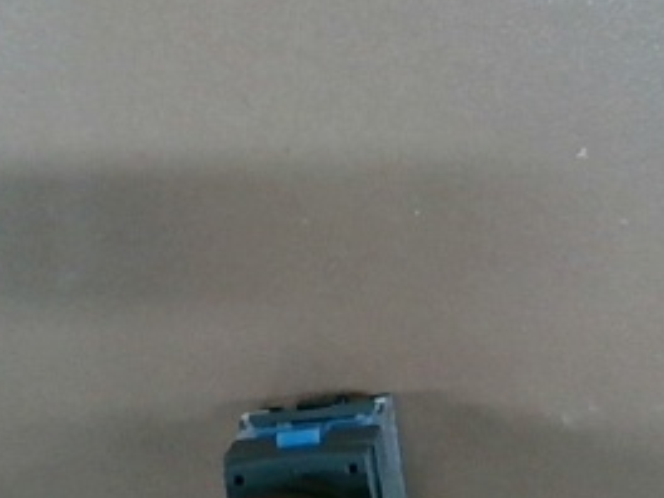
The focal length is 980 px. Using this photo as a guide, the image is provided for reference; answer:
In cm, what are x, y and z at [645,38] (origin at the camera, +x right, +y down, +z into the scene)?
(6.2, -4.1, 19.0)

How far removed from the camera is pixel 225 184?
20.4 centimetres

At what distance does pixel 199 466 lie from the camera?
0.707 ft

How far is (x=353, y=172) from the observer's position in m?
0.201

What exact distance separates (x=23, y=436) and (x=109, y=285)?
4.1cm

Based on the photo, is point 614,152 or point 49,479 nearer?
point 614,152

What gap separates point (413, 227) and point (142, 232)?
58 millimetres

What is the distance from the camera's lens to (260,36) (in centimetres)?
19.8

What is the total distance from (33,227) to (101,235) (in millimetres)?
15

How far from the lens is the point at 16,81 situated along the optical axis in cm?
20.6

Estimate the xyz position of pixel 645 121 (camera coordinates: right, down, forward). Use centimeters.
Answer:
(6.2, -2.5, 19.3)

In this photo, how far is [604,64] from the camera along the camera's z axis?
19.2 cm

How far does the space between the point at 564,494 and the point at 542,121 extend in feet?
0.257

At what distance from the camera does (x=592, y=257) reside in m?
0.198

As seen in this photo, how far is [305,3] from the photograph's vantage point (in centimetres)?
19.6

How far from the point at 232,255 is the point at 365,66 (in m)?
0.048

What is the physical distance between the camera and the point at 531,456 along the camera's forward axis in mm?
207

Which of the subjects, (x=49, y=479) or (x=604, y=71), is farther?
(x=49, y=479)

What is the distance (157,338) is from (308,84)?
0.064 meters

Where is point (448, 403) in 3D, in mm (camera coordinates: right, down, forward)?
(25, 32, 207)
